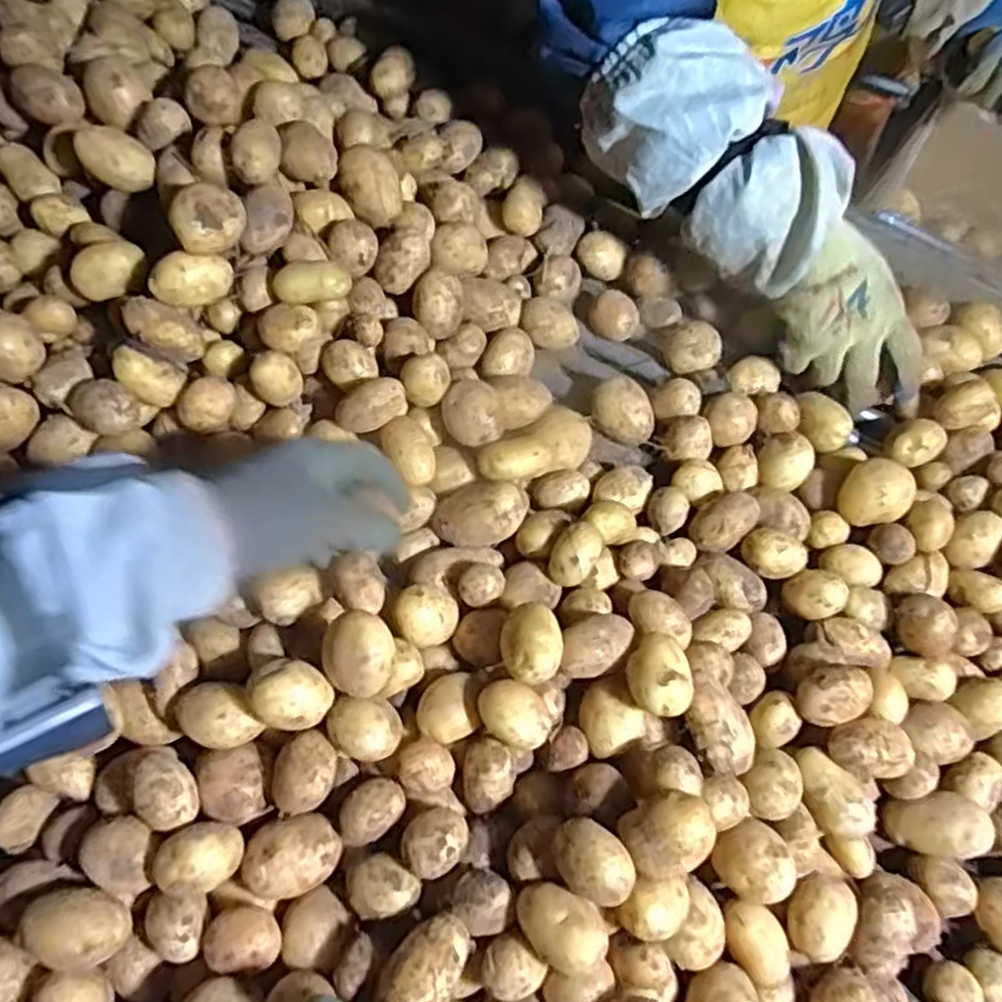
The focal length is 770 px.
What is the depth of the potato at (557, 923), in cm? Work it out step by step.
Endpoints: (519, 925), (607, 926)
True span ≈ 4.9 cm
Span in the image = sqrt((607 - 519)^2 + (926 - 925)^2) = 88 px
Depth = focal length * true span / span in the image = 770 * 4.9 / 88 = 42.9 cm
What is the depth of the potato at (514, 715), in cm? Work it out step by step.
Endpoints: (479, 716), (550, 716)
True span ≈ 4.5 cm
Span in the image = 550 - 479 = 71 px
Depth = focal length * true span / span in the image = 770 * 4.5 / 71 = 48.8 cm
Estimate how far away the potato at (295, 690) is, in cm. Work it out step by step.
Endpoints: (245, 695), (335, 695)
True span ≈ 5.5 cm
Span in the image = 335 - 245 = 90 px
Depth = focal length * true span / span in the image = 770 * 5.5 / 90 = 47.1 cm
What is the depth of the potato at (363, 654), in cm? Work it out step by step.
Endpoints: (358, 610), (358, 699)
True span ≈ 5.5 cm
Span in the image = 699 - 610 = 89 px
Depth = focal length * true span / span in the image = 770 * 5.5 / 89 = 47.6 cm
